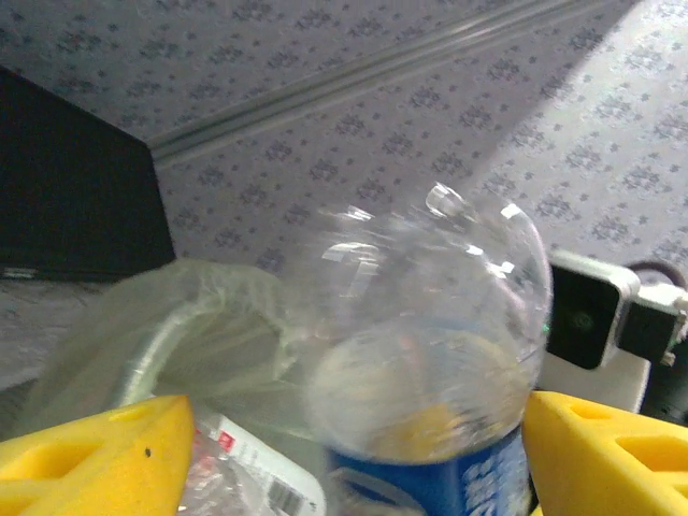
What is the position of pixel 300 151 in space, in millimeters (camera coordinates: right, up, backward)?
(-83, 182, -713)

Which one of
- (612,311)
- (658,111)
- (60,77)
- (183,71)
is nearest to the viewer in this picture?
(612,311)

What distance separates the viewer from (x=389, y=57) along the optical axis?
67.1 cm

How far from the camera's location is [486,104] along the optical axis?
0.672 metres

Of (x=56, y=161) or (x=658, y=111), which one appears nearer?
(x=56, y=161)

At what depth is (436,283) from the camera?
84 mm

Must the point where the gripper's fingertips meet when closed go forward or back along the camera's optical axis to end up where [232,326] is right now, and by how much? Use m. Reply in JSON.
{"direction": "forward", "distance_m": 0.184}

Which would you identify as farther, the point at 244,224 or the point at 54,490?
the point at 244,224

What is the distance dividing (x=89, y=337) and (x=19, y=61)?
1.569 feet

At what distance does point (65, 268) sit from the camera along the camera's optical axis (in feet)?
1.371

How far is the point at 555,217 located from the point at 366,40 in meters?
0.395

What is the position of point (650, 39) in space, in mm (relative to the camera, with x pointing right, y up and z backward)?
(464, 338, -642)

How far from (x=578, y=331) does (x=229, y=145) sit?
675mm

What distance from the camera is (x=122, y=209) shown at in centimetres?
52.0

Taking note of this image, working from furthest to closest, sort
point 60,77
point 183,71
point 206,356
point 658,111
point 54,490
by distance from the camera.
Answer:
point 658,111
point 183,71
point 60,77
point 206,356
point 54,490

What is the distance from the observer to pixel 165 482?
82mm

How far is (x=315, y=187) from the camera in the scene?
70.4 cm

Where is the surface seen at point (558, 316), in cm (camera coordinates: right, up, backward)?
(9.1, -2.5, -18.3)

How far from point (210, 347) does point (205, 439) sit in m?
0.057

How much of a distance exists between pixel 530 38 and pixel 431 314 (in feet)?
2.427

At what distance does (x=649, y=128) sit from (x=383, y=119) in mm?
406

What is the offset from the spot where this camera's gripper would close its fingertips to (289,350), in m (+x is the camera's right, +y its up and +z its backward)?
(-0.045, -0.033, -0.217)

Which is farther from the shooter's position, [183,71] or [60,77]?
[183,71]

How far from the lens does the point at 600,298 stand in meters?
0.169

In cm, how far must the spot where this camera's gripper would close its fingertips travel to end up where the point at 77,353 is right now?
14.6

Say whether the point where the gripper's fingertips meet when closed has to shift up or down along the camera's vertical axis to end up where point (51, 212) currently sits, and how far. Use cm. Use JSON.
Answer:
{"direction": "up", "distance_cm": 8.1}

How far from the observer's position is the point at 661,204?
0.621m
